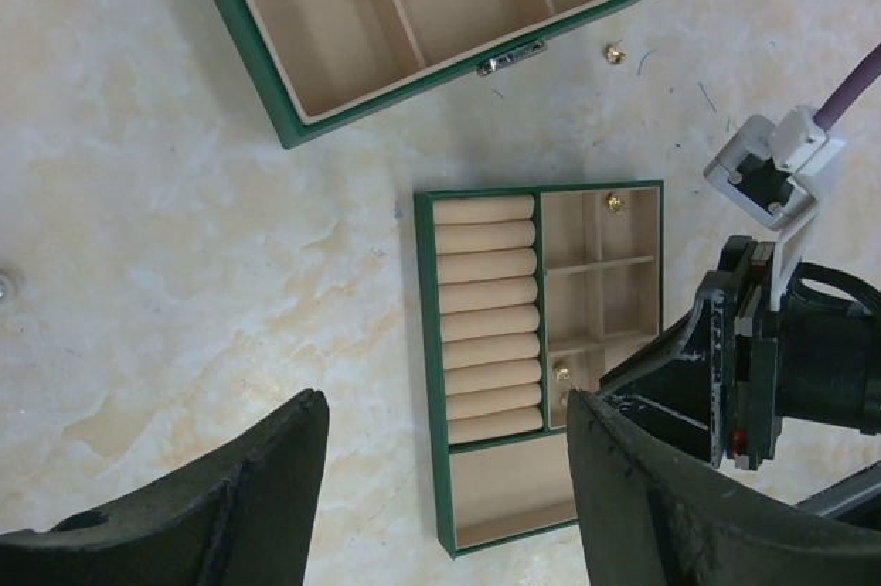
(1) Compute the lateral displacement of the green box at pixel (503, 484) from the center of the fingertips. Answer in cm.
Solution: right 3.7
(2) How far must the end effector move forward until its tips are level with the green box at pixel (503, 484) (cm)?
Solution: 9.3
